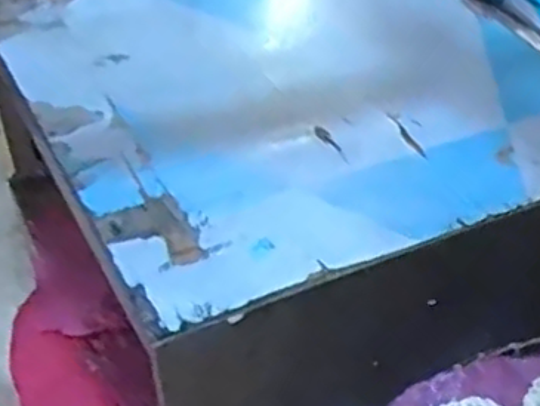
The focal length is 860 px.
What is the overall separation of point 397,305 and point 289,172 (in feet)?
0.506

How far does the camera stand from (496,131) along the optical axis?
831 millimetres

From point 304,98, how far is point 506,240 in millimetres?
281

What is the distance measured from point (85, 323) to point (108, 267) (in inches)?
10.59

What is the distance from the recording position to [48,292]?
97.7 cm

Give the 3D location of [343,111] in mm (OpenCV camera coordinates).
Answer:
(77, -93, 891)

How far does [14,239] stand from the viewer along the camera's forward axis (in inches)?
53.44

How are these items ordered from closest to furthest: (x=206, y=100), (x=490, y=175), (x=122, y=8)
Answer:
(x=490, y=175) < (x=206, y=100) < (x=122, y=8)

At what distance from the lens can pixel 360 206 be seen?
73.2 cm

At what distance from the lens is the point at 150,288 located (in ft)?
2.165

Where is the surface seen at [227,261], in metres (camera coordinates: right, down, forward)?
(-0.033, 0.046, 0.684)

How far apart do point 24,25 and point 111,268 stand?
417 millimetres

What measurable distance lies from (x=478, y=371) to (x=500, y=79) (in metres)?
0.432

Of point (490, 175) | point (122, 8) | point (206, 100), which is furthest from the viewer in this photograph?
point (122, 8)

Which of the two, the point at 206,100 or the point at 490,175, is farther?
the point at 206,100

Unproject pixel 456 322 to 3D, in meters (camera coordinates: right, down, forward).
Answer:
(0.164, 0.105, 0.744)

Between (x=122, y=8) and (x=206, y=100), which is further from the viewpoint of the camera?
(x=122, y=8)

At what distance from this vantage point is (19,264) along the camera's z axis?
1404 millimetres

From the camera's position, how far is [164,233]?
712mm

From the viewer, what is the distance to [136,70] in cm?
96.1

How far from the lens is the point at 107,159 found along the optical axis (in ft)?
2.618

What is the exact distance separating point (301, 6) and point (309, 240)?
543 mm
